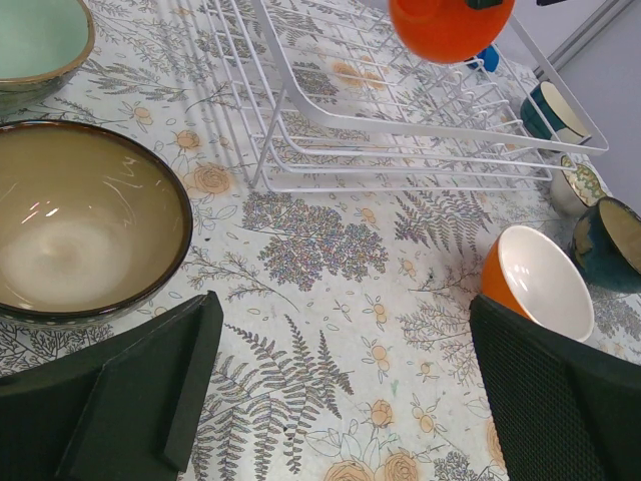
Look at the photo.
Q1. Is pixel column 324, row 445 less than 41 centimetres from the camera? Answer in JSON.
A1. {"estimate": true}

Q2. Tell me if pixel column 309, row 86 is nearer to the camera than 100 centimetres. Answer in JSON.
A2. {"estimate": true}

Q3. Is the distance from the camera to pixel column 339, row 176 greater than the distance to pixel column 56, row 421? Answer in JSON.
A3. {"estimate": true}

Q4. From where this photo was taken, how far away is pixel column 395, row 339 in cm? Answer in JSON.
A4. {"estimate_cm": 33.5}

